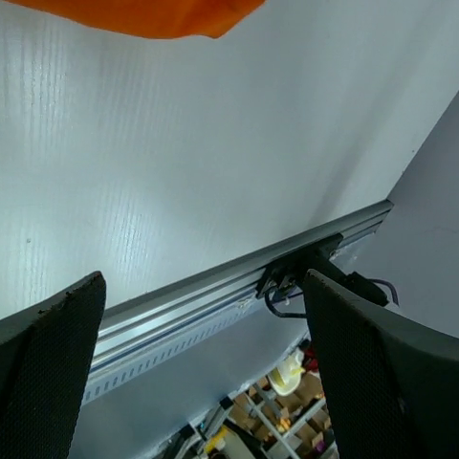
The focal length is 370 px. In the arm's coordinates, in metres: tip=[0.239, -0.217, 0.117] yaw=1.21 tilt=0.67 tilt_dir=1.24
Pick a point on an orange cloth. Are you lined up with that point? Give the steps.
Orange cloth: at (142, 18)
Spot straight below the gripper: (78, 146)
Error right in the image: about 0.033 m
Error up in the image: about 0.066 m
Image right, in the arm's axes = (cos(yaw), sin(yaw)) = (cos(1.21), sin(1.21)) = (0.353, 0.936)
Image up, in the arm's axes = (-sin(yaw), cos(yaw)) = (-0.936, 0.353)
Move = error right * image right + error up * image up = 0.033 * (0.353, 0.936) + 0.066 * (-0.936, 0.353) = (-0.050, 0.054) m
Target = tip + move = (0.239, -0.217) + (-0.050, 0.054) = (0.189, -0.163) m
Distance to move = sqrt((-0.050)^2 + 0.054^2) = 0.074 m
Lined up (within 0.02 m)? 0.074 >= 0.02, so no
